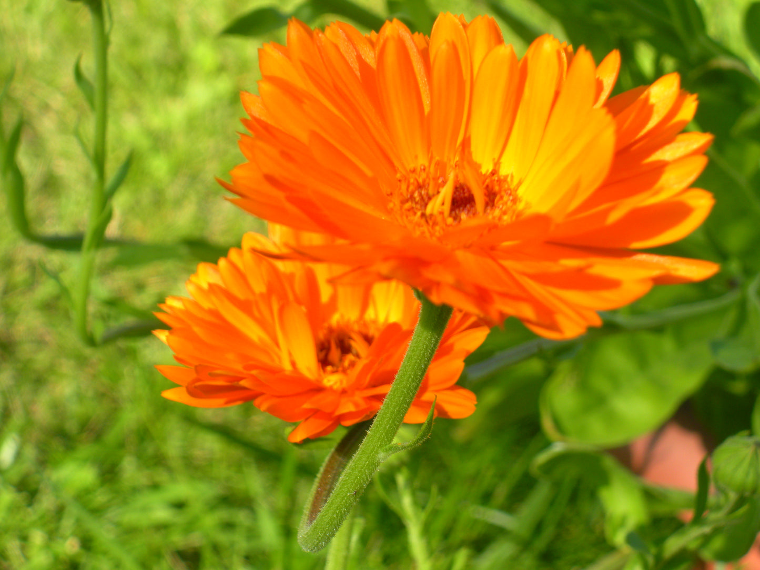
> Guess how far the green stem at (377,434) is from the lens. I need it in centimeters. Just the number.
15.2
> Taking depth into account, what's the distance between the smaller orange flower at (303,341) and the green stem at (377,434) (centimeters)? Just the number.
2.3
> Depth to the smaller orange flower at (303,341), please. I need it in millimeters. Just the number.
169
